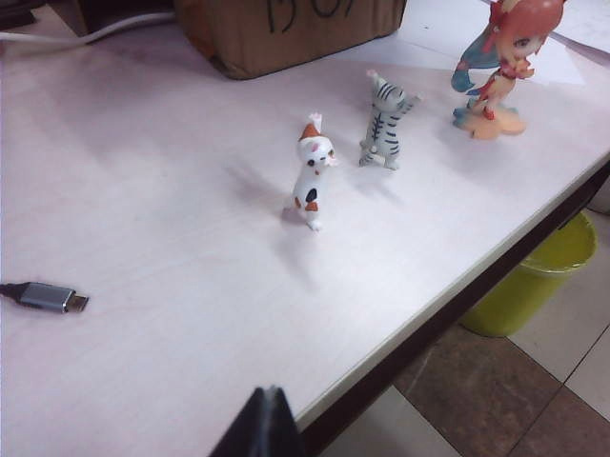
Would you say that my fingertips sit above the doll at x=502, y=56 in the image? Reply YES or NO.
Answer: NO.
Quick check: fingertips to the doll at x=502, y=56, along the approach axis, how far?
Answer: Estimated 9.1 inches.
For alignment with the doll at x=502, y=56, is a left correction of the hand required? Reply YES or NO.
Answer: NO
